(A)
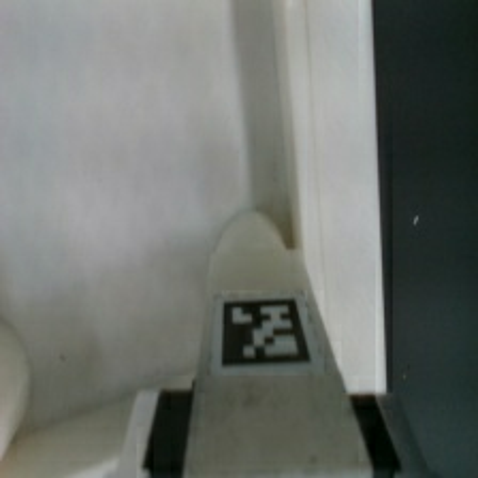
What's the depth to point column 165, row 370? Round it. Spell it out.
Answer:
Sixteen centimetres
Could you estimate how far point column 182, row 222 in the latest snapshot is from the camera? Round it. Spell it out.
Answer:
Fifteen centimetres
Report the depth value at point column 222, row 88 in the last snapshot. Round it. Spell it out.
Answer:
Fourteen centimetres
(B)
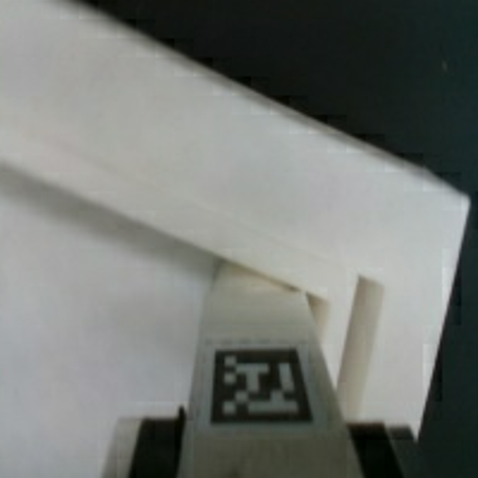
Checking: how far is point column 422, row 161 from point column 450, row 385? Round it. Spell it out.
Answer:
Six centimetres
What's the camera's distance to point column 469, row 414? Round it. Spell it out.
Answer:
Sixteen centimetres
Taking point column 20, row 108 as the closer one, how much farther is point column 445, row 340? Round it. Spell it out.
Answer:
Five centimetres
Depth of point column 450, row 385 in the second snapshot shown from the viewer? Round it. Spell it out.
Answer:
Sixteen centimetres
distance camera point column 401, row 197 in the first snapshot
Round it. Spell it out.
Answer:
Fifteen centimetres
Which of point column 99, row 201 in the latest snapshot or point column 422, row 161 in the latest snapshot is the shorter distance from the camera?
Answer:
Point column 99, row 201 in the latest snapshot
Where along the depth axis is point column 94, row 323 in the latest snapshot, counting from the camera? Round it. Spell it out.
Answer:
Fifteen centimetres
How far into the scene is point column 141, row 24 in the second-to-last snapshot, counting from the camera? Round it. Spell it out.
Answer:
Thirteen centimetres
